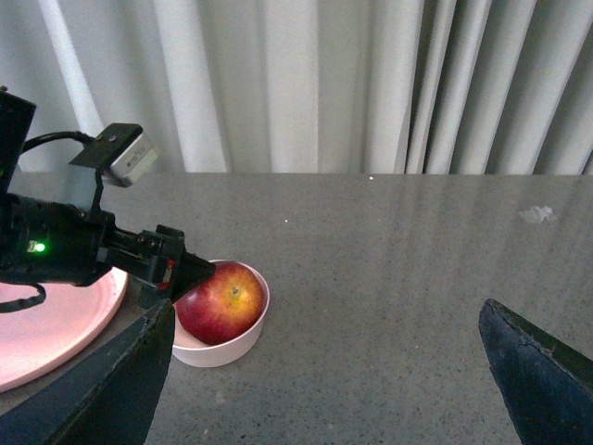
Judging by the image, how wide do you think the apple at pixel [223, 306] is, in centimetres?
8.1cm

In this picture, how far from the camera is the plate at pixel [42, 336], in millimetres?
386mm

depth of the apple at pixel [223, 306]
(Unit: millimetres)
346mm

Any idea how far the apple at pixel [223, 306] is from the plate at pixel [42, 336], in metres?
0.209m

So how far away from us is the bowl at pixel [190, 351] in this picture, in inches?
13.3in

